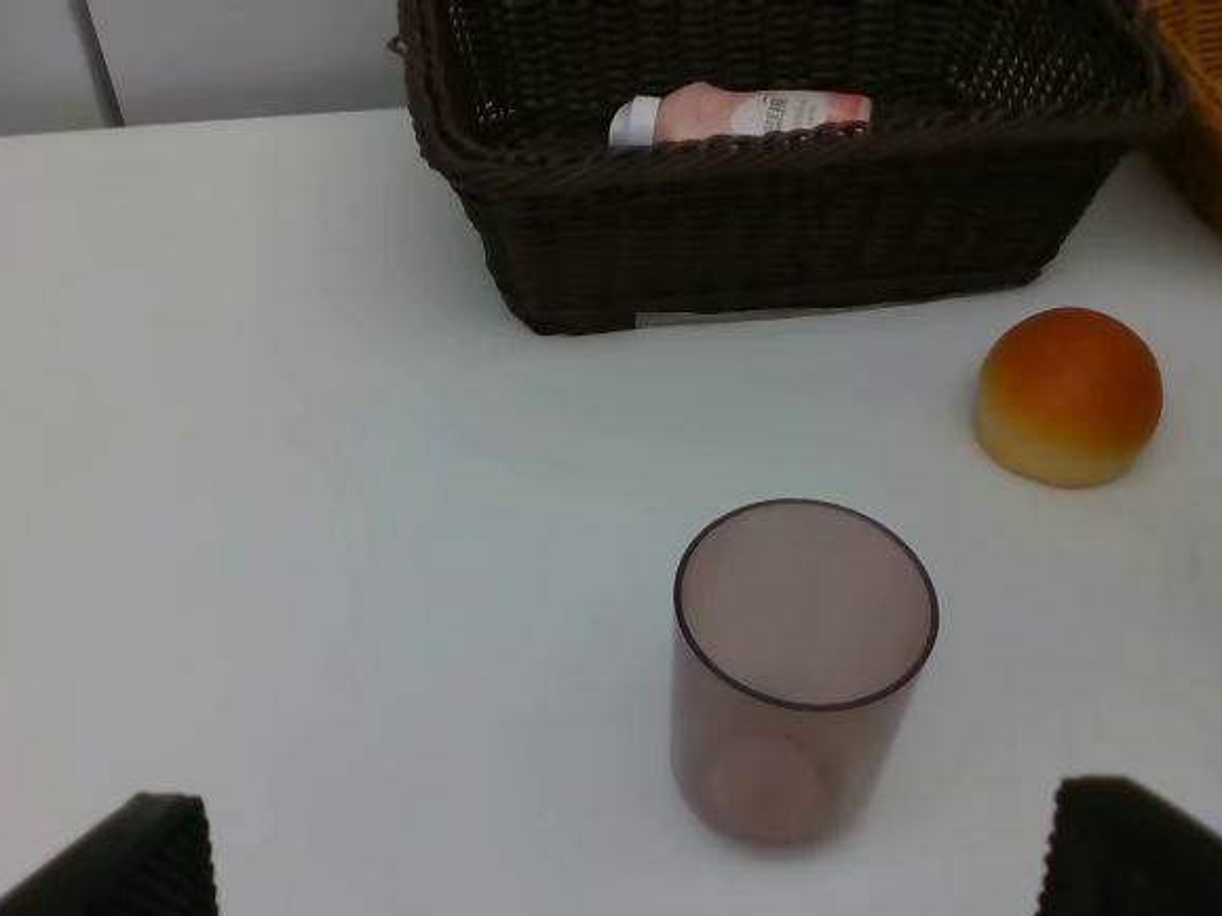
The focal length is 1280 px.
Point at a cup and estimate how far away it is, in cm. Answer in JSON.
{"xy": [803, 668], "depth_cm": 39.5}
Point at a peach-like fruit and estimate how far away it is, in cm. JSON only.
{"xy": [1071, 395], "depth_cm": 45.7}
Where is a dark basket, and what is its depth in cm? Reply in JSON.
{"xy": [794, 210], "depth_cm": 48.7}
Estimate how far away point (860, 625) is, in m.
0.373
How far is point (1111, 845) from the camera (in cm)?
10.1
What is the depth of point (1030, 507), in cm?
47.8
